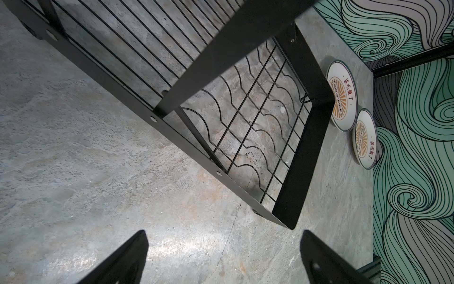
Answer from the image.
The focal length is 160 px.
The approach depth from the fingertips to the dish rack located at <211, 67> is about 19mm.
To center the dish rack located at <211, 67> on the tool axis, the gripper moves 4mm left and 85mm up.
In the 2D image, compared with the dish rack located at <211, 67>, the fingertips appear lower.
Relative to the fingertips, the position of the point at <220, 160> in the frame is higher.
